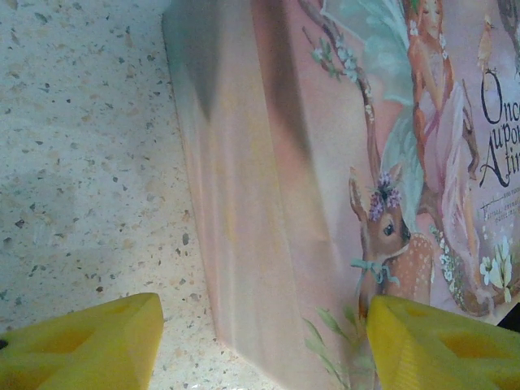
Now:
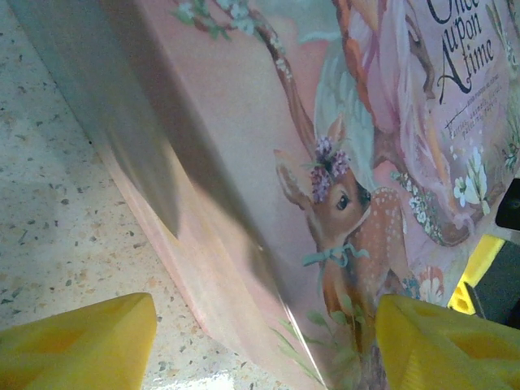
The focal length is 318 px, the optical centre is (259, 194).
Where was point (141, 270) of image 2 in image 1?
[169, 342]
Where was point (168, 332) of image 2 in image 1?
out of view
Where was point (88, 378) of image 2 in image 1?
on the gripper
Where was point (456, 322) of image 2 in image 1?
on the gripper
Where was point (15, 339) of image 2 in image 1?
on the gripper
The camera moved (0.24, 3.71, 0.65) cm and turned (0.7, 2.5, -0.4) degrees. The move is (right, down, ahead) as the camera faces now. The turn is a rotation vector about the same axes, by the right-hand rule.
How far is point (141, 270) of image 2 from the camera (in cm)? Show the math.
In image 1: (169, 342)
Lens distortion: small
Corrected for the turn = (169, 342) rotated by (-0.7, -2.5, 0.4) degrees = (152, 348)
Disparity in y = 348 - 270 = 78 px
Pixels from centre = 348 - 194 = 154 px
Depth = (focal length * move down - pixels from centre * move ahead) / disparity = (318 * 3.71 - 154 * 0.65) / 78 = (1179.78 - 100.1) / 78 = 1079.68 / 78 = 13.8 cm
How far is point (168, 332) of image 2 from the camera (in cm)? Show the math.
In image 1: out of view, so can't triangulate
Estimated depth ≈ 14.0 cm
